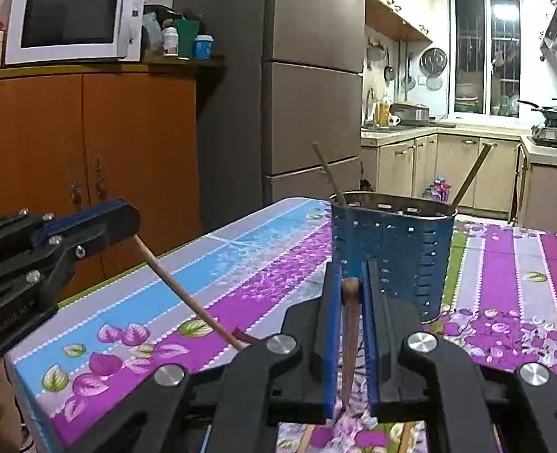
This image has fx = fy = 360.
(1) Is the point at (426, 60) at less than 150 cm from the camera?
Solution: No.
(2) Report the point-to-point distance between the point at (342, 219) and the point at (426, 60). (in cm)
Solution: 344.0 cm.
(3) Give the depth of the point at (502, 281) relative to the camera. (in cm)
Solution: 46.5 cm.
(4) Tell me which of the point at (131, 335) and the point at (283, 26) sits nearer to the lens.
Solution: The point at (131, 335).
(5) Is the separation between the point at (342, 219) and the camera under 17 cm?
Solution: No.
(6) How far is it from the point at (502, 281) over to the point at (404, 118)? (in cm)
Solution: 277.7 cm.
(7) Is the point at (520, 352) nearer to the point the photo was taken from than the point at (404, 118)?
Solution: Yes.
